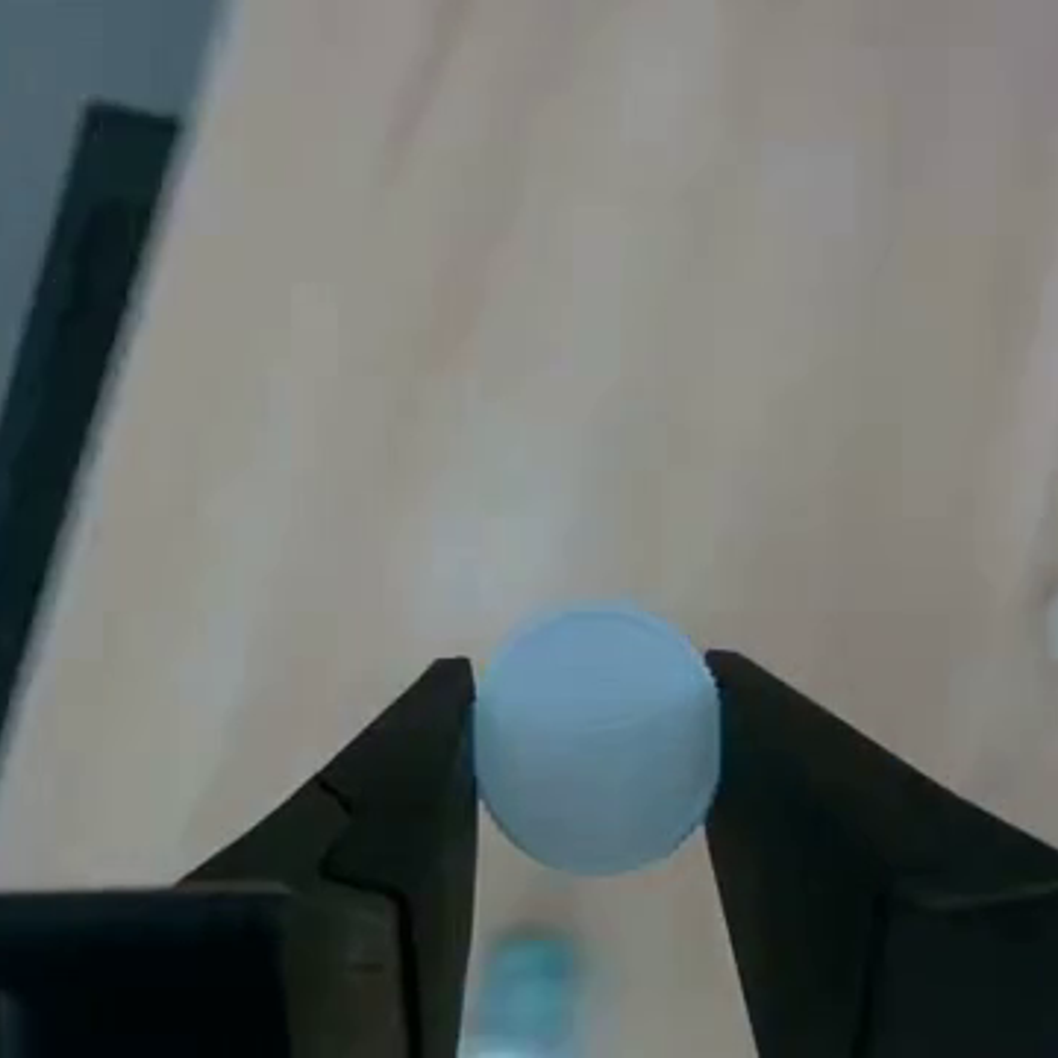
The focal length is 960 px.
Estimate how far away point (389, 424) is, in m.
0.215
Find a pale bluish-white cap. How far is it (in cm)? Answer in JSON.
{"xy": [601, 700], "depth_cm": 9.5}
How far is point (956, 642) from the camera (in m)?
0.337
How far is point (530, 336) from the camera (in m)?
0.213
